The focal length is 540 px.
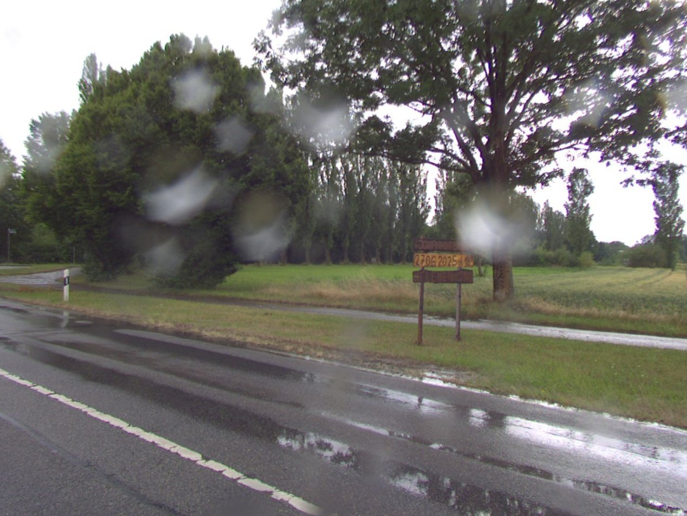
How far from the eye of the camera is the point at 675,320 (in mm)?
12952

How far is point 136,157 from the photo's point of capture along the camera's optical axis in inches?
793

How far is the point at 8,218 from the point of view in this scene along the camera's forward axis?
185ft

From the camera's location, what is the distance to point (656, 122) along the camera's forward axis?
15.0m

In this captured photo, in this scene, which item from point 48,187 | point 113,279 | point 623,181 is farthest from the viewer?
point 113,279

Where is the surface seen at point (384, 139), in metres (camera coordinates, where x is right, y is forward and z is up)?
(1.19, 15.82, 3.40)

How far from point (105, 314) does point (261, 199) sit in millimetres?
8695

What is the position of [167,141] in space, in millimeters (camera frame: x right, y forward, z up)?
(-6703, 19750, 4276)

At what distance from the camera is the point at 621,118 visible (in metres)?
12.9

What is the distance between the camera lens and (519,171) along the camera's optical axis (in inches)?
629

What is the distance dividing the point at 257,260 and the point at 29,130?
13447 millimetres

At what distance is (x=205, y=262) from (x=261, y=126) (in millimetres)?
5745

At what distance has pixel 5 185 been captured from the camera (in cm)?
5881

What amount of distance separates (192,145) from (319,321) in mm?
10651

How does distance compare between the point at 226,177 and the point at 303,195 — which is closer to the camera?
the point at 226,177

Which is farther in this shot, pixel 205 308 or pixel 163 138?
pixel 163 138

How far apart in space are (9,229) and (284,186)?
162 feet

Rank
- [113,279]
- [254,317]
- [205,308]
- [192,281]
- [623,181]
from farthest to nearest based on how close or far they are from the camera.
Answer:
[113,279] > [192,281] > [623,181] > [205,308] > [254,317]

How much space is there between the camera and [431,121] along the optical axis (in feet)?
65.2

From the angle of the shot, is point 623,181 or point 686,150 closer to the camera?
point 686,150

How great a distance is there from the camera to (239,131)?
19.8 m

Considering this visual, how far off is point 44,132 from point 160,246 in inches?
337

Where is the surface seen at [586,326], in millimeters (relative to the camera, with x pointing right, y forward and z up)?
(5566, 12936, -1534)
